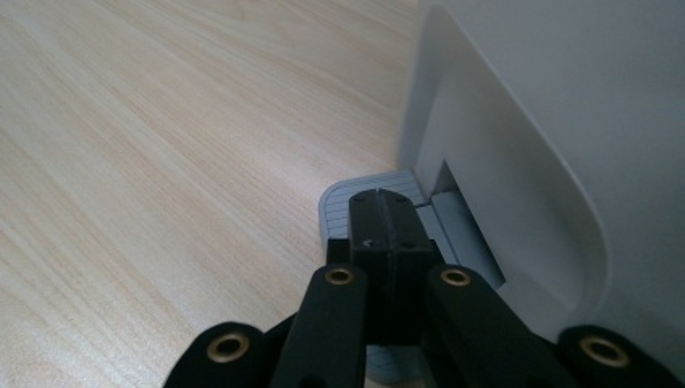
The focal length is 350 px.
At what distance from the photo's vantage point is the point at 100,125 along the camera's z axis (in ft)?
0.500

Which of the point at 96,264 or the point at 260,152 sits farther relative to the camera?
the point at 260,152

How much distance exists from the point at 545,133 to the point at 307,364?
47 mm

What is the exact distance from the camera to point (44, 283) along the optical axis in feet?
0.365

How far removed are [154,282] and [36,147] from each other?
0.085 meters

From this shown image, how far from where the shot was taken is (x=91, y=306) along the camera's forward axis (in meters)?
0.108

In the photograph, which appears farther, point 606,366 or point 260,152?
point 260,152

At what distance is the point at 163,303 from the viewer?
0.361ft

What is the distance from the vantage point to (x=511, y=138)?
0.064m

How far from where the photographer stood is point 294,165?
145 millimetres

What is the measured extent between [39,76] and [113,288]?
0.127 m

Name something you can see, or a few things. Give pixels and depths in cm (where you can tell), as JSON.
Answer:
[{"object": "pale grey bin", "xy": [558, 138], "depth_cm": 5.0}, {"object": "ribbed grey pedal", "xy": [343, 212]}]

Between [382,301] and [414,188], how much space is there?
0.062 meters

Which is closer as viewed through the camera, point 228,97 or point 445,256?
point 445,256

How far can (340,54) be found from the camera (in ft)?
0.633

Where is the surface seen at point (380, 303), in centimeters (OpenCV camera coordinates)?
(0.8, 2.3, 7.3)

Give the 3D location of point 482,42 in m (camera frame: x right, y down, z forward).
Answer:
(0.025, -0.027, 0.062)

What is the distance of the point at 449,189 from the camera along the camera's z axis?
0.122m
